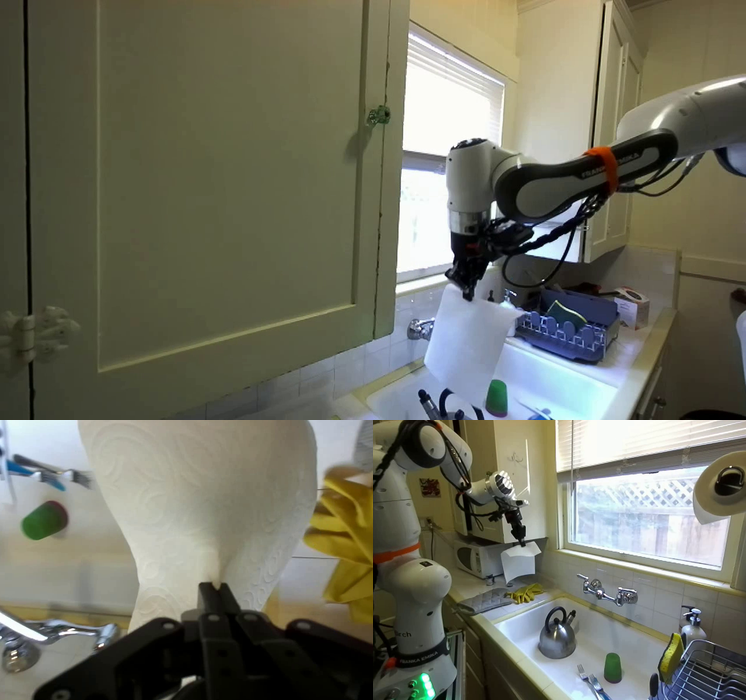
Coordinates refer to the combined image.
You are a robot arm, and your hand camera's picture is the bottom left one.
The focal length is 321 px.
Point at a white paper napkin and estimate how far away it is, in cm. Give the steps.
Position in the image: (195, 495)
Edge pixels: (116, 520), (316, 486)
Size in pixels = sqrt((316 - 116)^2 + (520 - 486)^2) = 203 px
Actual size: about 11.0 cm
Depth = focal length * actual size / size in pixels = 321 * 11.0 / 203 = 17.4 cm
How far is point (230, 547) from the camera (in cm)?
16.9
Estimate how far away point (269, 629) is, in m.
0.120
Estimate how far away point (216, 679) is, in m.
0.086
